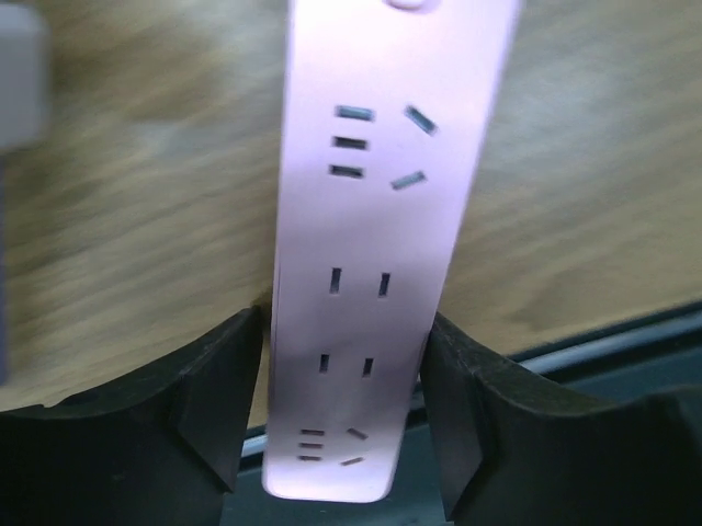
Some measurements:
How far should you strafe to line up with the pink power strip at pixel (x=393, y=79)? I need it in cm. 1.4 centimetres to the right
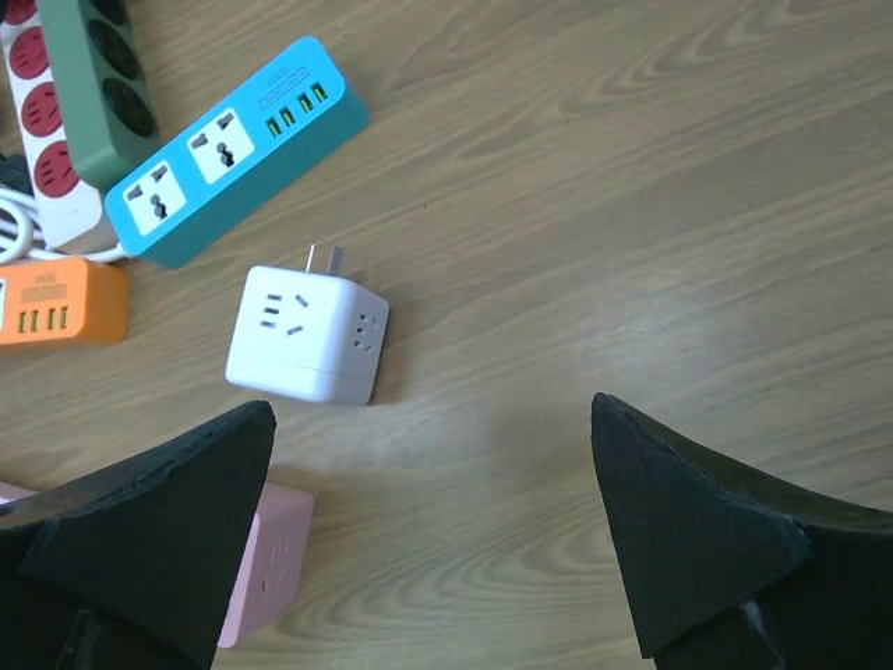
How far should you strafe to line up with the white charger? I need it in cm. 5.7 centimetres to the left
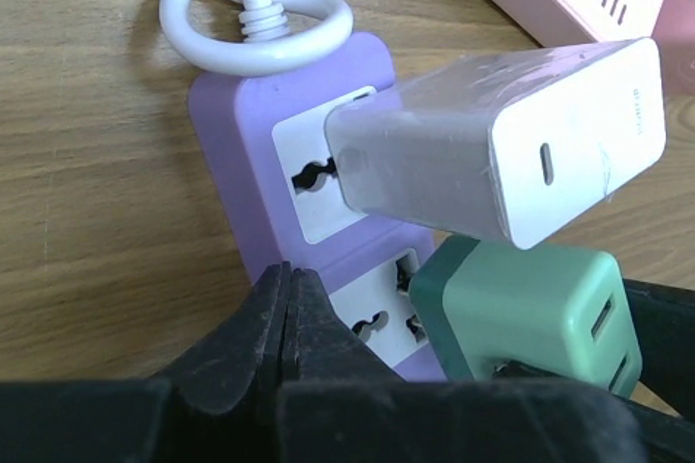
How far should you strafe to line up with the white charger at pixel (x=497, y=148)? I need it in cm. 3.8 centimetres to the right
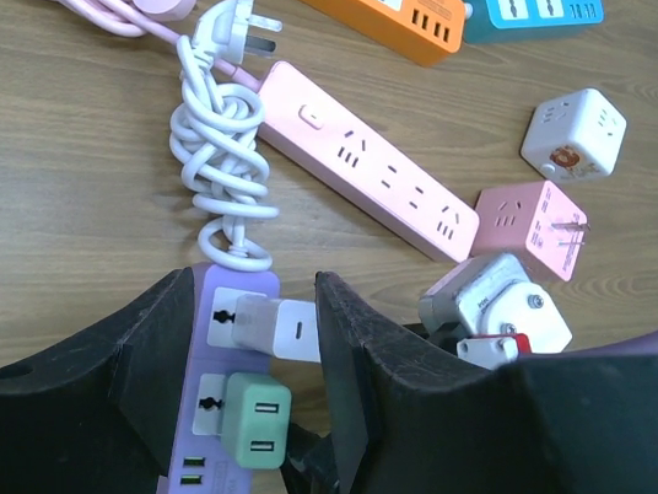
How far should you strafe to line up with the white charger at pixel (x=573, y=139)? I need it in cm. 25.3 centimetres to the right
